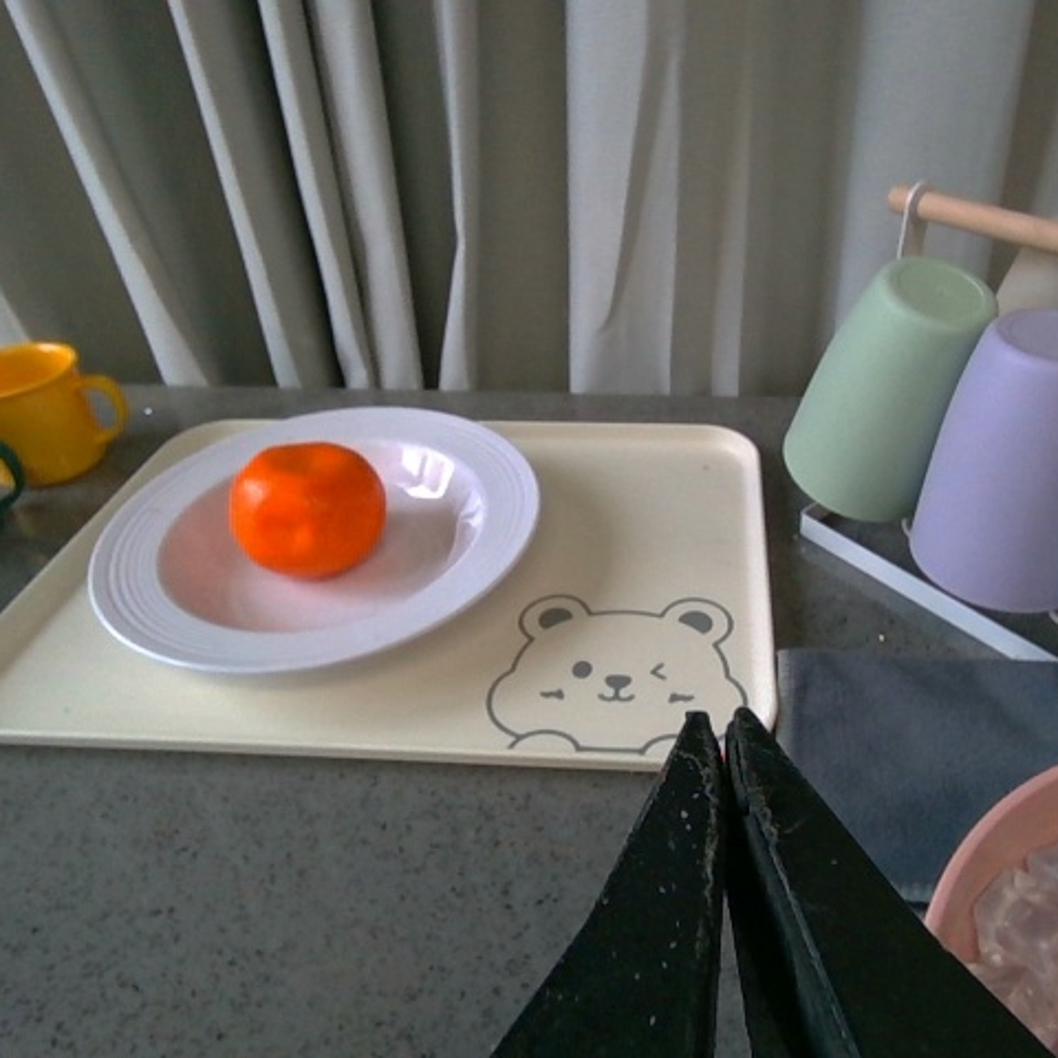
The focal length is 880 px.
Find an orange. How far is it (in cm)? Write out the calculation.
Position in the image: (305, 501)
Endpoints: (230, 510), (384, 510)
Apparent span = 384 - 230 = 154 px
Physical span ~ 7.3 cm
Distance from the camera = focal length * physical span / apparent span = 880 * 7.3 / 154 = 41.7 cm
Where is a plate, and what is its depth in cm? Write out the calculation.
Position in the image: (177, 594)
Endpoints: (89, 597), (536, 485)
Apparent span = sqrt((536 - 89)**2 + (597 - 485)**2) = 461 px
Physical span ~ 21.6 cm
Distance from the camera = focal length * physical span / apparent span = 880 * 21.6 / 461 = 41.2 cm
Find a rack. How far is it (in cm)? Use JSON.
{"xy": [878, 549], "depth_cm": 48.5}
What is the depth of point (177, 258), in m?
0.61
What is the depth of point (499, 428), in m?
0.57
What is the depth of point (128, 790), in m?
0.36
